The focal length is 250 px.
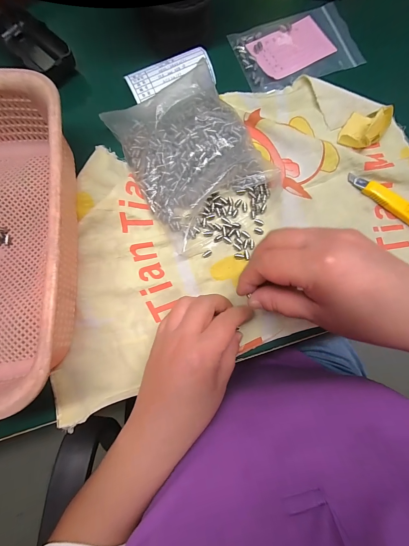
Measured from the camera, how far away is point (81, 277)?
25.9cm

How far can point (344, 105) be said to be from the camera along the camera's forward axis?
0.991ft

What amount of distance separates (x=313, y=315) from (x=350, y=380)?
0.12 m

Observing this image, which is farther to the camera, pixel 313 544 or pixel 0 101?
pixel 0 101

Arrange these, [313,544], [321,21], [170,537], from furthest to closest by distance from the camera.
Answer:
1. [321,21]
2. [170,537]
3. [313,544]

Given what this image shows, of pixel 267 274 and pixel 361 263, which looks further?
pixel 267 274

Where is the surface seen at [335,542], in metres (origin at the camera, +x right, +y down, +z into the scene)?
(0.072, 0.149, 0.142)

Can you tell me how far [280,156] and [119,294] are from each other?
0.24 metres

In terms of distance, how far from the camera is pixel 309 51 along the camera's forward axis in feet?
1.07

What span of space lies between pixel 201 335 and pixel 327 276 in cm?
10.1

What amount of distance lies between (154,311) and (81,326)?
0.07m

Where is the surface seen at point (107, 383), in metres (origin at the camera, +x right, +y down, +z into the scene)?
(-0.095, 0.108, 0.249)

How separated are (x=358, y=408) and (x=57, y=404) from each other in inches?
10.60

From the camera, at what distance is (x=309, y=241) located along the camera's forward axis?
168 mm

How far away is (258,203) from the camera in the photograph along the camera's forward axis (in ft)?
0.93

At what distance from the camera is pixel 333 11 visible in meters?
0.34

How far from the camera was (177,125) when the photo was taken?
0.964 ft

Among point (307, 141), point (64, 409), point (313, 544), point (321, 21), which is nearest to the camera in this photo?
point (313, 544)

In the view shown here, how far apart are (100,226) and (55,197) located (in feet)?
0.25

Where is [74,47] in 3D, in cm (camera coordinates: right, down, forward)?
(-17.4, -30.0, 33.3)

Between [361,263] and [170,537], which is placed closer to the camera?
[361,263]

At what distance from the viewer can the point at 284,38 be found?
13.09 inches

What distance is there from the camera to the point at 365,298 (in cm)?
14.6
